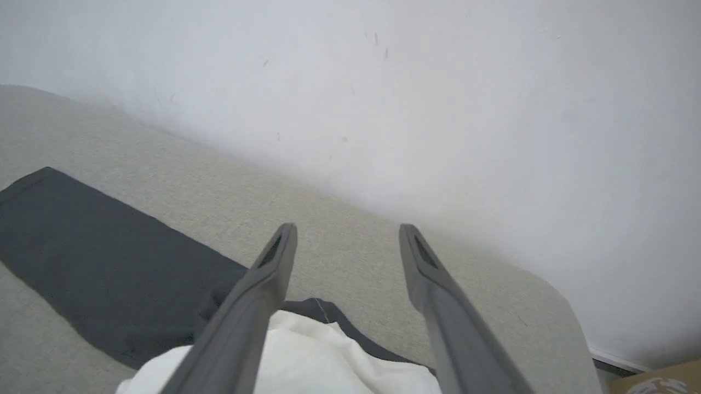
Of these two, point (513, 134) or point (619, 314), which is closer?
point (513, 134)

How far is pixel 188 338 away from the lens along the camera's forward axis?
23.3cm

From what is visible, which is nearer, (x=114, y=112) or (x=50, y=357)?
(x=50, y=357)

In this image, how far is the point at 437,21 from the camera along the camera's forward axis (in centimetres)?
32.0

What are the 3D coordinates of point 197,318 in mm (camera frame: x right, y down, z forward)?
(-136, 110, 242)

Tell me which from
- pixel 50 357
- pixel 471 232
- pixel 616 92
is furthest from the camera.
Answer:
pixel 471 232

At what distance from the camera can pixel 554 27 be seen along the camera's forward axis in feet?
0.95

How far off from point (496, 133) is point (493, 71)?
0.09m

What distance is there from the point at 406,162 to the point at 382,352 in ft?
0.98

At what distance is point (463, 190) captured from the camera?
18.50 inches

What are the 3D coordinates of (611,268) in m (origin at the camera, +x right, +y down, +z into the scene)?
(0.486, 0.133, 0.478)

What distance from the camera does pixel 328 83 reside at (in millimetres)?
413

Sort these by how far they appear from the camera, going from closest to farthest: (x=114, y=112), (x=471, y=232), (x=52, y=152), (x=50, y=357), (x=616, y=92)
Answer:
(x=50, y=357), (x=616, y=92), (x=52, y=152), (x=471, y=232), (x=114, y=112)

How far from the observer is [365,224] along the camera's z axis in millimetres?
397

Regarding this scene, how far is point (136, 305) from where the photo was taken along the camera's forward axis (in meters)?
0.24

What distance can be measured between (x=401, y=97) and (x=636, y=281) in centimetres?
56.0

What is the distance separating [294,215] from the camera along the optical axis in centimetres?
37.2

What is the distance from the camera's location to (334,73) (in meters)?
0.40

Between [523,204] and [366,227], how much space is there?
277 millimetres

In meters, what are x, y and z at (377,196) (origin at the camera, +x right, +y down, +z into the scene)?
(0.058, 0.001, 0.539)

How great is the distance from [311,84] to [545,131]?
13.54 inches

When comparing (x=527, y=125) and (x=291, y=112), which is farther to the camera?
(x=291, y=112)

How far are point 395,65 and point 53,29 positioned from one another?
675 mm
